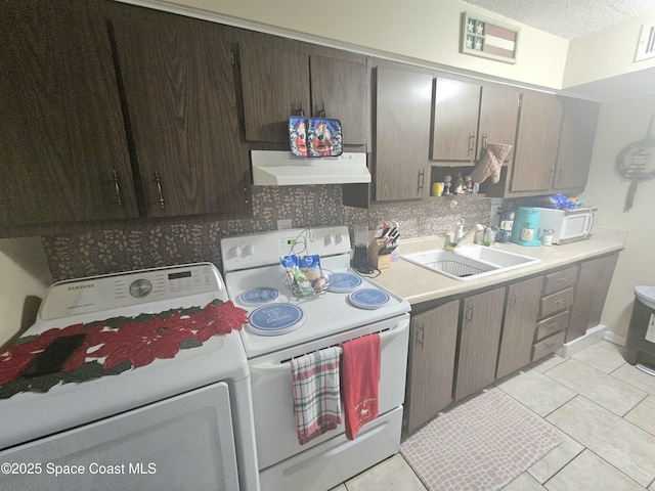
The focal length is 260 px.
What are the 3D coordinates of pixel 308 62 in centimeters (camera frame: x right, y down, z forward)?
(-9, -83, 119)

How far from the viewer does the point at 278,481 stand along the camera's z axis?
3.64 ft

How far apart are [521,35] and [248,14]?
6.07ft

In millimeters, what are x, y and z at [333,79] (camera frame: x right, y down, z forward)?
(27, -790, 1248)

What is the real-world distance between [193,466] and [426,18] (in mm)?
2281

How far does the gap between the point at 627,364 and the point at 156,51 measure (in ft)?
12.1

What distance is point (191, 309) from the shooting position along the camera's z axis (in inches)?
43.1

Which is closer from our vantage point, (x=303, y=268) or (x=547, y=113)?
(x=303, y=268)

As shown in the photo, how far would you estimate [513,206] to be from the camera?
8.22 ft

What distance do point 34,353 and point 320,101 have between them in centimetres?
141

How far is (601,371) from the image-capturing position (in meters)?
2.05

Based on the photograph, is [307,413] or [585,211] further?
[585,211]

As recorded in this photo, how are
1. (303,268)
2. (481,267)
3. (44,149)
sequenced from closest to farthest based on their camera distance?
1. (44,149)
2. (303,268)
3. (481,267)

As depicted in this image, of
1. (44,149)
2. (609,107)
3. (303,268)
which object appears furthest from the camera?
(609,107)

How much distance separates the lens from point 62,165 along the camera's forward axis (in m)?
0.90

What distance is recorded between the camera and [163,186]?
1039 mm

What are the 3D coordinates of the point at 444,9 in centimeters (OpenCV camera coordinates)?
(68, -137, 152)

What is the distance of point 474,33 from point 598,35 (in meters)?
1.01

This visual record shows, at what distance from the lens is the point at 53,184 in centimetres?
90

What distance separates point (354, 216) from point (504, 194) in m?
1.17

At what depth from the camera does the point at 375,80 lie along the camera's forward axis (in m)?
1.36

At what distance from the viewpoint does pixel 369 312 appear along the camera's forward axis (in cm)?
115

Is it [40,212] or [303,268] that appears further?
[303,268]
